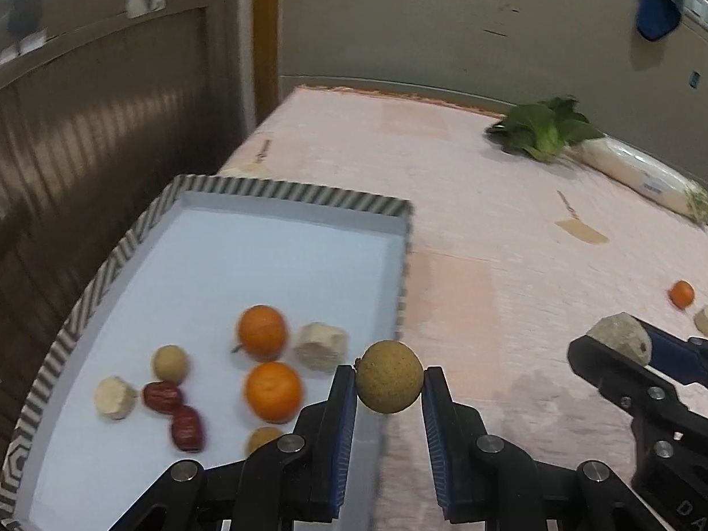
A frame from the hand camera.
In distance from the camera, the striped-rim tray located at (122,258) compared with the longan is farther.
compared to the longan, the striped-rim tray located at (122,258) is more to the left in this shot.
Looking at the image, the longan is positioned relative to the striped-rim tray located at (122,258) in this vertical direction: down.
